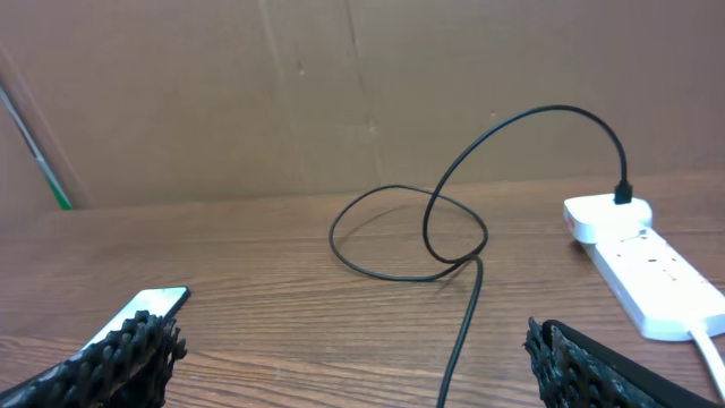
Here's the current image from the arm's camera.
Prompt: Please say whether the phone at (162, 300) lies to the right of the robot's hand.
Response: No.

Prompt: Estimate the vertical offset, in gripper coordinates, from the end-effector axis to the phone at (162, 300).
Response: 22.4 cm down.

